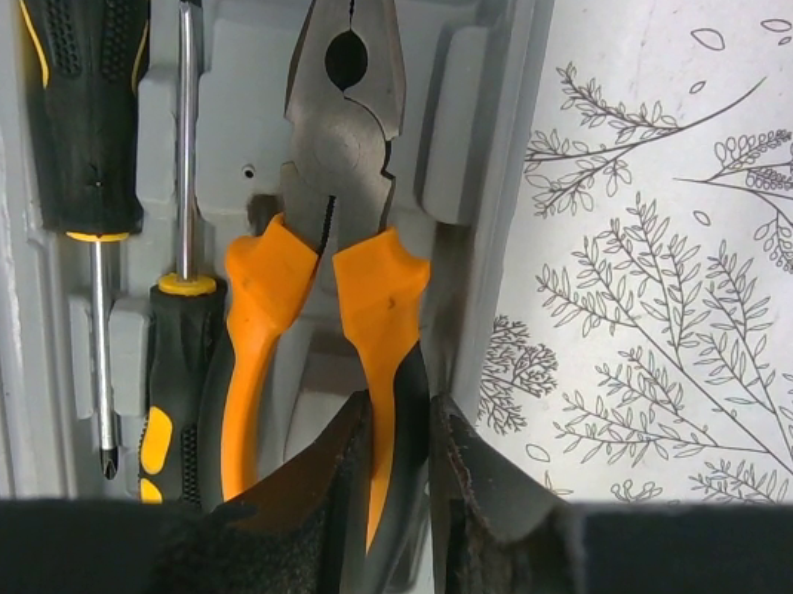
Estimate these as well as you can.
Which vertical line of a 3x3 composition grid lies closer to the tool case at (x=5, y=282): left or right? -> Left
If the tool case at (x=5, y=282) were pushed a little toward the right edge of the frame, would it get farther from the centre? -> No
